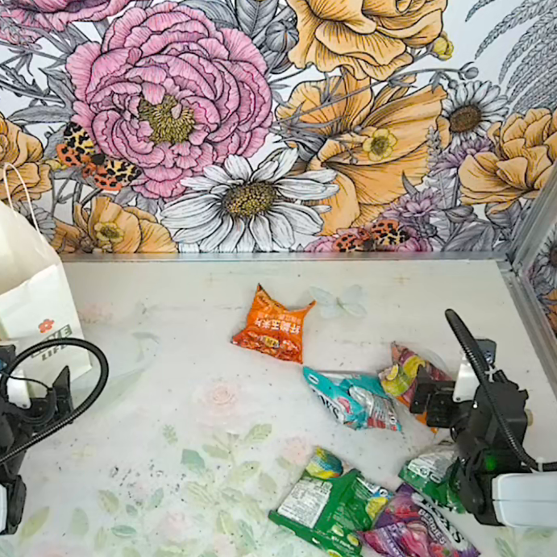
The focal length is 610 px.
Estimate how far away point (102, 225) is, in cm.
122.4
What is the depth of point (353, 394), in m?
0.96
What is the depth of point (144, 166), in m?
1.11
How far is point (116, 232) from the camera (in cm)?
123.6
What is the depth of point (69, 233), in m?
1.24
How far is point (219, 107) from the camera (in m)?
1.03
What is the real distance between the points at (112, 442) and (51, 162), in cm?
51.3
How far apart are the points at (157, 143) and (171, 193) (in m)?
0.11
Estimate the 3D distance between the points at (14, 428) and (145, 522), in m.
0.24
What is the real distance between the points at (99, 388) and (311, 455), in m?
0.39
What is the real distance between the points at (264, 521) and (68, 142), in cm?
71.0
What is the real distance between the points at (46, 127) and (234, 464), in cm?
64.6
